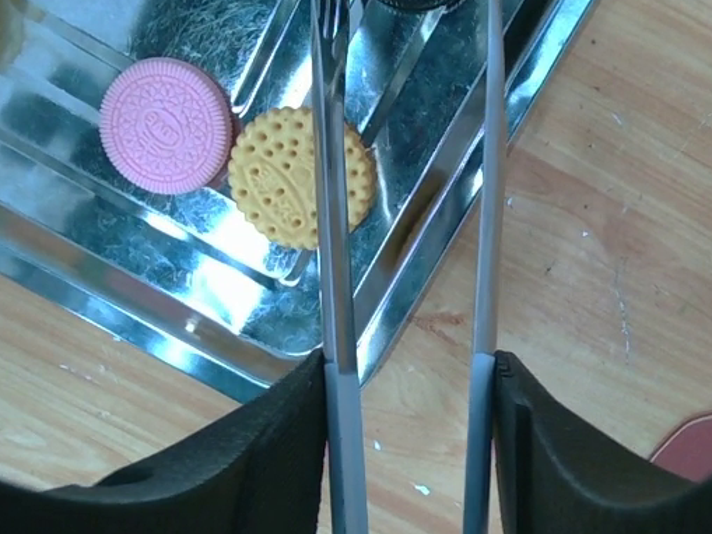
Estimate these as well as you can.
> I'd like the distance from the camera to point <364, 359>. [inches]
8.7 in
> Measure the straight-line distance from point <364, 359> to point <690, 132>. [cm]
14.0 cm
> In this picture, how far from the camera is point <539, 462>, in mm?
83 mm
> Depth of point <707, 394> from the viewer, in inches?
8.3 in
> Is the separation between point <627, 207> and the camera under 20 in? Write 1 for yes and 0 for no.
1
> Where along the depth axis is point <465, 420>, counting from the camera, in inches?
9.0 in
